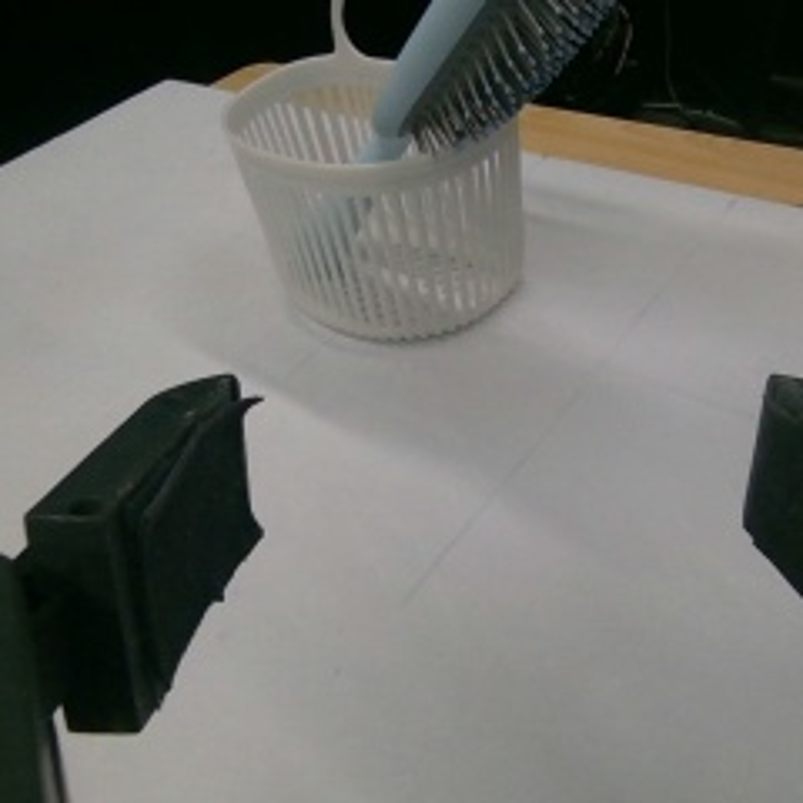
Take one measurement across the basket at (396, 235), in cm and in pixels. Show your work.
Physical span ≈ 15.9 cm
Edges: (268, 75), (495, 302)
Span in pixels = √((495 - 268)² + (302 - 75)²) = 321 px
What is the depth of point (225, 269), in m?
0.41
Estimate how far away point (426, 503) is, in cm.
27.1
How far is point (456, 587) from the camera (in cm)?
24.4
